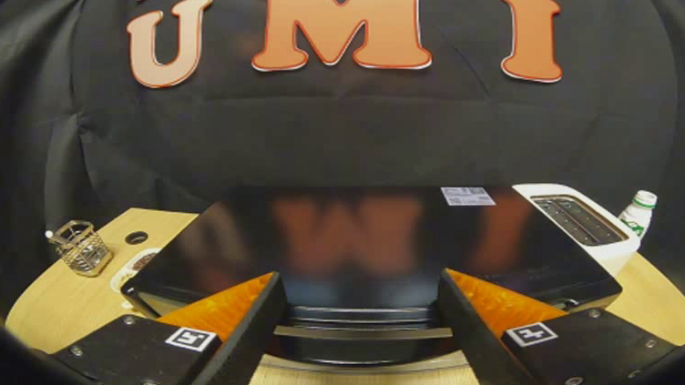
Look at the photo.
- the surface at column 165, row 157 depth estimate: 820 millimeters
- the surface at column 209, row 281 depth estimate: 198 millimeters
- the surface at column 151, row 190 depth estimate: 894 millimeters
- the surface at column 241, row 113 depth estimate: 717 millimeters
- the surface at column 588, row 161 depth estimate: 651 millimeters
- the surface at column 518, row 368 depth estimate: 63 millimeters
